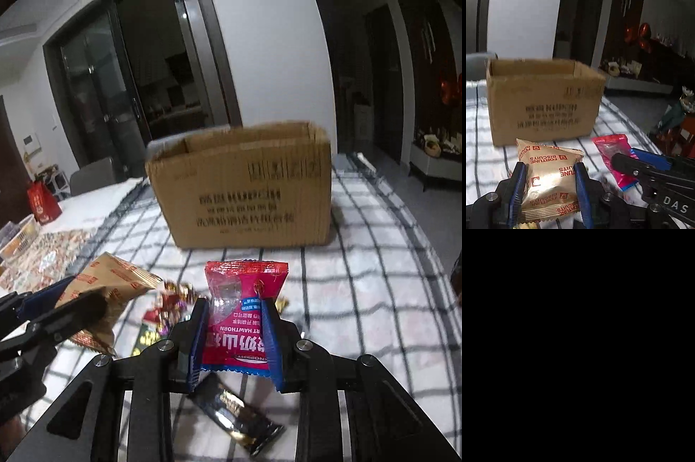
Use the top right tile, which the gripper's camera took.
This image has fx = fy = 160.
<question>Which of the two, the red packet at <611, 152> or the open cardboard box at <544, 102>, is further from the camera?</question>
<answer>the open cardboard box</answer>
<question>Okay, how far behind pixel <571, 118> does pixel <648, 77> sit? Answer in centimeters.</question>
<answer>262.5 centimetres</answer>
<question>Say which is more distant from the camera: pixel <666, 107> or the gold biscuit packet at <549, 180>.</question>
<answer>pixel <666, 107></answer>
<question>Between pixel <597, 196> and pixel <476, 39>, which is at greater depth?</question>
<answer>pixel <476, 39></answer>
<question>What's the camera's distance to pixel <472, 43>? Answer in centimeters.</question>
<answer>110.1 centimetres</answer>
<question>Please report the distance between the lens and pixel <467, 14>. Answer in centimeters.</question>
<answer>97.8 centimetres</answer>
